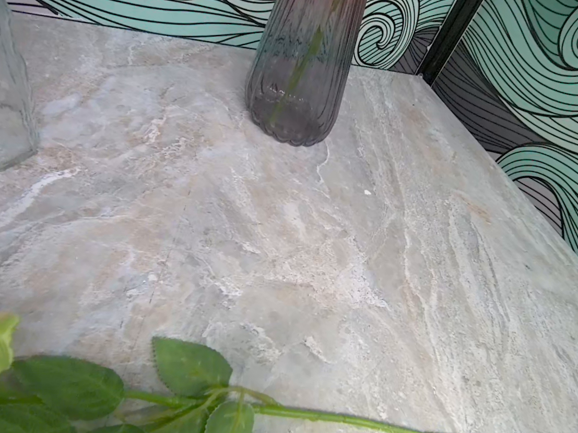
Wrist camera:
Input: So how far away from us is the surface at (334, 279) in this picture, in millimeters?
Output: About 300mm.
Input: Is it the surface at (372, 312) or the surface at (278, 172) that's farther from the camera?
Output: The surface at (278, 172).
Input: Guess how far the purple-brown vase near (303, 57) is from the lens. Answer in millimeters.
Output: About 353mm.
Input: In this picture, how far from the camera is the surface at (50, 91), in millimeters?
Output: About 342mm.
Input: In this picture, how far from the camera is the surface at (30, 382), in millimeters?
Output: About 180mm.
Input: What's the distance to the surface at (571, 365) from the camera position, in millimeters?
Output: About 317mm.
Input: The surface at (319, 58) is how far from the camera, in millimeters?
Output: About 352mm.
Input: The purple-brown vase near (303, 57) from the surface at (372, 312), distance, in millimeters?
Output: About 234mm.
